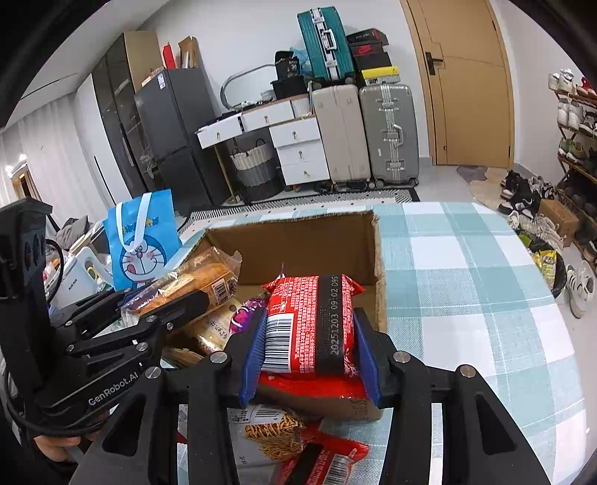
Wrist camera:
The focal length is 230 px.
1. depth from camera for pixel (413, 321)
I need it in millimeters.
207 millimeters.
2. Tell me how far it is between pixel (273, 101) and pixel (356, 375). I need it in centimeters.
201.8 centimeters.
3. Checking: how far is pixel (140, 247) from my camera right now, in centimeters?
43.8 centimeters.
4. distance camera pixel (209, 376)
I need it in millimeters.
64 millimeters.
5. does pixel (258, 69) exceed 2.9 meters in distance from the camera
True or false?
False.
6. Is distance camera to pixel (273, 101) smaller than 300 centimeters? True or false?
True.
